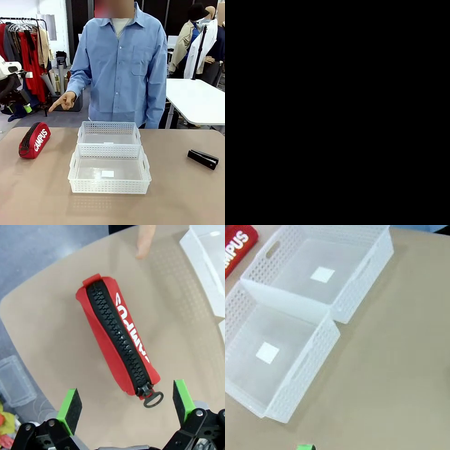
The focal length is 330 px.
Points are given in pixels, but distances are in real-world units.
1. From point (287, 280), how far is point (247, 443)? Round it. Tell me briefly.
Close to 38 cm.
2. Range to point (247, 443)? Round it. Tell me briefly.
The camera is 59 cm from point (247, 443).
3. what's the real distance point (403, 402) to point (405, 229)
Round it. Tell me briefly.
Around 39 cm.
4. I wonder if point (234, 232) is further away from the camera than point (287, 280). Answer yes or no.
yes
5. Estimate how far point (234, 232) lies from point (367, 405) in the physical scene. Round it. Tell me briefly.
~65 cm
